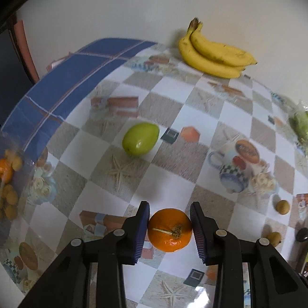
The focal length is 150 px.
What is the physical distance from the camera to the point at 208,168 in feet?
0.639

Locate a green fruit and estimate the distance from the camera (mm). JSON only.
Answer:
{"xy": [140, 141], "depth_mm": 175}

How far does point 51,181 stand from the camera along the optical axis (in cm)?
18.0

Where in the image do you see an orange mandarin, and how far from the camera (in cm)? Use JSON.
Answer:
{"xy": [170, 229], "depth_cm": 9.2}

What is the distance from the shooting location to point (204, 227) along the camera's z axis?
2.97 inches

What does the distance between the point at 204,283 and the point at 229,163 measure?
179mm

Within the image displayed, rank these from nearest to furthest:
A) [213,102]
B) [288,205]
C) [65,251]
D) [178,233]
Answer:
[65,251]
[178,233]
[288,205]
[213,102]

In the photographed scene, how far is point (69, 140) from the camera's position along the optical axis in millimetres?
210

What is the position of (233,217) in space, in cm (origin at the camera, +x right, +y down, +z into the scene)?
(10.9, 8.7, 16.4)

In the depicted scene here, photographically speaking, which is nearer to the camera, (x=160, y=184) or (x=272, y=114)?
(x=160, y=184)

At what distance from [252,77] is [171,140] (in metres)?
0.361

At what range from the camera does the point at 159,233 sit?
0.092 metres

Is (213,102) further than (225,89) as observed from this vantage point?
No

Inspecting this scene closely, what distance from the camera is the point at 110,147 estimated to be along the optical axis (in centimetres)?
20.5

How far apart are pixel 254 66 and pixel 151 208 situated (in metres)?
0.457

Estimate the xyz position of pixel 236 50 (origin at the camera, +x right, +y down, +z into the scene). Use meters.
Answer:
(0.201, -0.277, 0.259)

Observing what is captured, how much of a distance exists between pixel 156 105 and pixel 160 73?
10.6 cm

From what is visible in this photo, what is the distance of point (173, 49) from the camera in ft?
1.154

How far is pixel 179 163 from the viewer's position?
19.8 centimetres
